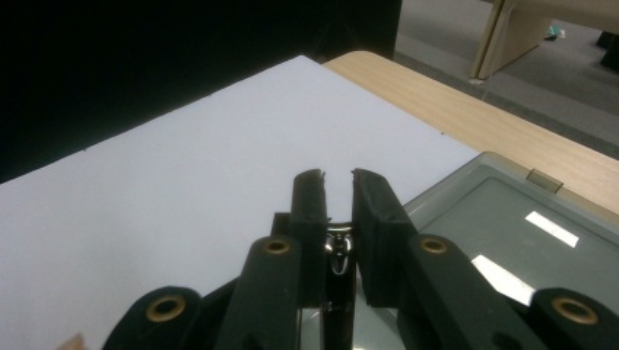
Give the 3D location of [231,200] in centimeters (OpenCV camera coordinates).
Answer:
(-5.6, 1.9, 23.0)

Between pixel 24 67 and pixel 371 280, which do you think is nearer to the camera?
pixel 371 280

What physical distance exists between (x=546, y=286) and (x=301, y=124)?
0.207 metres

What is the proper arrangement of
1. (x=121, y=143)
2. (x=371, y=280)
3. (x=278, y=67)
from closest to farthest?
(x=371, y=280), (x=121, y=143), (x=278, y=67)

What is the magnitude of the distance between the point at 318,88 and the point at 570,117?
141.3 cm

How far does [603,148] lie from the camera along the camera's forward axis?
1143 millimetres

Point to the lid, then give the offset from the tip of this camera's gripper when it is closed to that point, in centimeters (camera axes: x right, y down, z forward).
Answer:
[513,235], offset (11.6, 3.1, 8.1)

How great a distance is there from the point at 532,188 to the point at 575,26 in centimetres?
223.3

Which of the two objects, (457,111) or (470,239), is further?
(457,111)

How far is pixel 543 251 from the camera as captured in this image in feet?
0.611

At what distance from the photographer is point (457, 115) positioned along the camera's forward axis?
0.315 metres

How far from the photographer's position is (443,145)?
0.845 feet

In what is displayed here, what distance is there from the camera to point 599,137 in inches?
46.43

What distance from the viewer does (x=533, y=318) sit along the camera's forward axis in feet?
0.181

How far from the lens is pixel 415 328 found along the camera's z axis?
0.062 meters

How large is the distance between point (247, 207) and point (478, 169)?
0.539 feet

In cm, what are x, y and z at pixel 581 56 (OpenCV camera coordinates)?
(135.4, -59.1, 156.9)

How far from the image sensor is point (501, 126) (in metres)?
0.301
